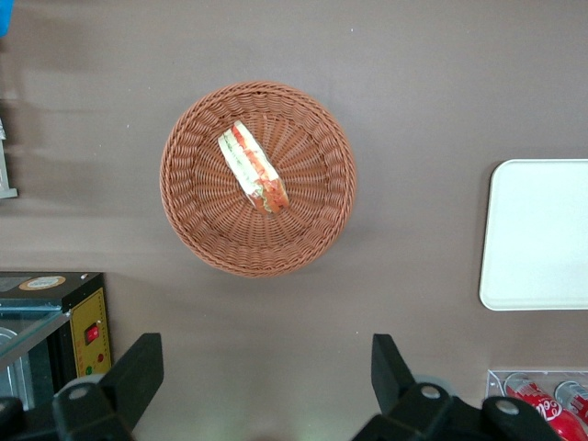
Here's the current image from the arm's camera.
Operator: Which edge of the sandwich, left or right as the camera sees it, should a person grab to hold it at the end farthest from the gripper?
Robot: Left
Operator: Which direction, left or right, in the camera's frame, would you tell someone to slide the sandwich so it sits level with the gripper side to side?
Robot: Right
